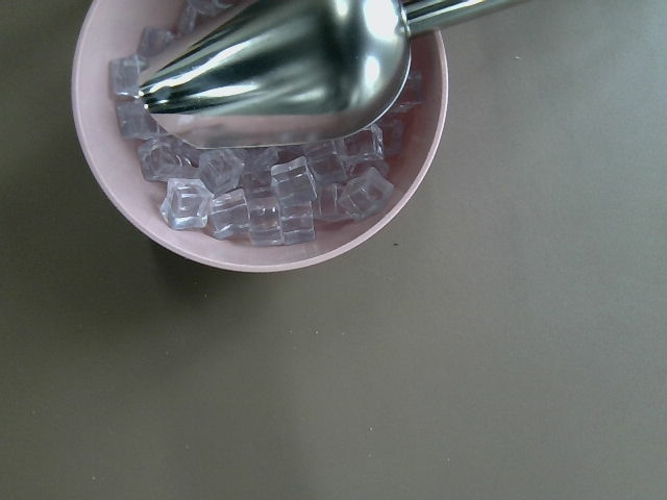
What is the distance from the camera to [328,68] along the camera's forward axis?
0.244 m

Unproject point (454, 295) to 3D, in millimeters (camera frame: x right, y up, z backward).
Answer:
(87, -34, -349)

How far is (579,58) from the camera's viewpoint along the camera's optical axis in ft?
1.163

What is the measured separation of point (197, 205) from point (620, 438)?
0.336 metres

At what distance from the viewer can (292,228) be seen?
0.300m

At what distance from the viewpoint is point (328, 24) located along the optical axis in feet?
0.777

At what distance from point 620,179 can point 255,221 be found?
0.266 meters

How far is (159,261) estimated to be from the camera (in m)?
0.349

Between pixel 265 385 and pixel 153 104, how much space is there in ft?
0.663

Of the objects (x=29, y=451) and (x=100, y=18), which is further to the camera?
(x=29, y=451)

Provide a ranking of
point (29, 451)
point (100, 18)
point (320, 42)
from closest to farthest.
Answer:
point (320, 42) → point (100, 18) → point (29, 451)

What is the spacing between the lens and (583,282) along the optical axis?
0.350 metres

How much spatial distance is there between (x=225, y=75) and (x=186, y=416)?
0.774 ft

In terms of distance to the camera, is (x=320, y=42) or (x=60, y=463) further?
(x=60, y=463)

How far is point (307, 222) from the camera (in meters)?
0.300

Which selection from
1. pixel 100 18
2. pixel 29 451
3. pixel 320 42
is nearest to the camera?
pixel 320 42

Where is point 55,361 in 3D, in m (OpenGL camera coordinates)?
(-0.201, -0.082, -0.346)

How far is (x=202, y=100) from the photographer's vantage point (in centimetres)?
26.2

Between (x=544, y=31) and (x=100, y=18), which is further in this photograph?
(x=544, y=31)

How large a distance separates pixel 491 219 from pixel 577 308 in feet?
0.296

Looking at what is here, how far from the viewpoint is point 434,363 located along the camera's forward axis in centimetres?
34.8

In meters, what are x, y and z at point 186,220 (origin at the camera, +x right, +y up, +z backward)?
(-0.087, 0.016, -0.280)

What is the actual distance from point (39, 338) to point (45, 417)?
0.057 m
